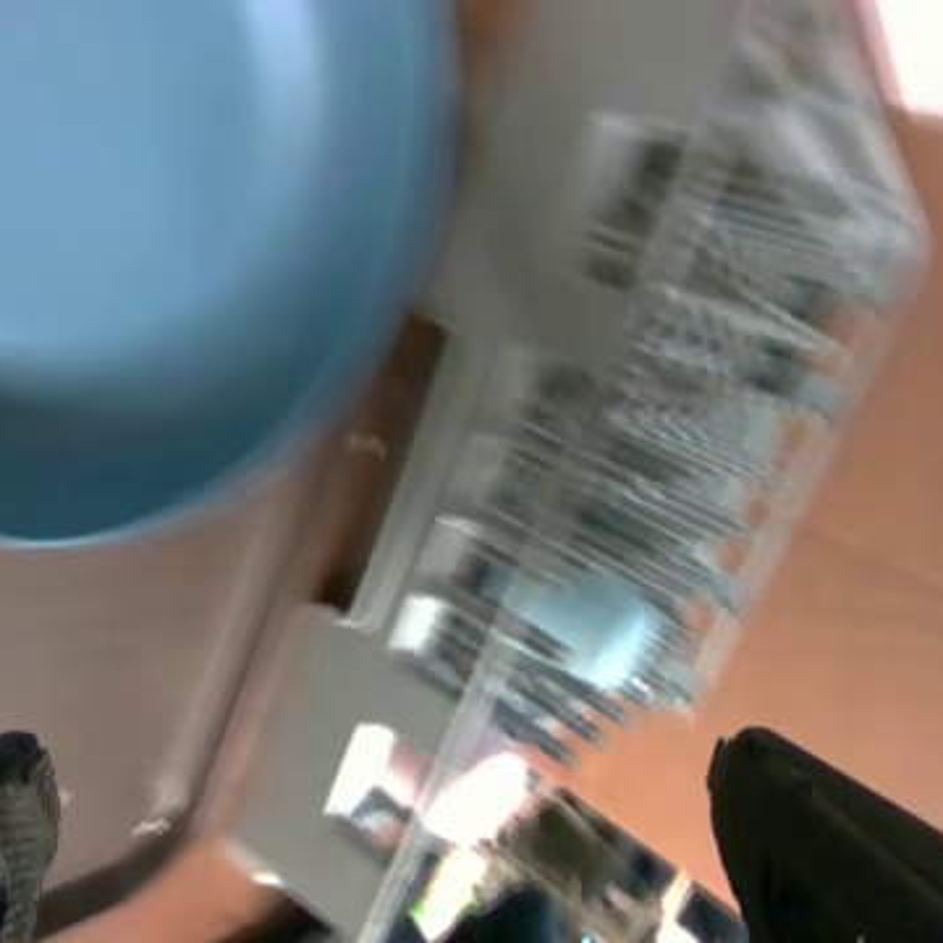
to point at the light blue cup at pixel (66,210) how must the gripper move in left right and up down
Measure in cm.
8.8 cm to the left / 3.3 cm up

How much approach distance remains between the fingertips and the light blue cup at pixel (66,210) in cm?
17.9 cm

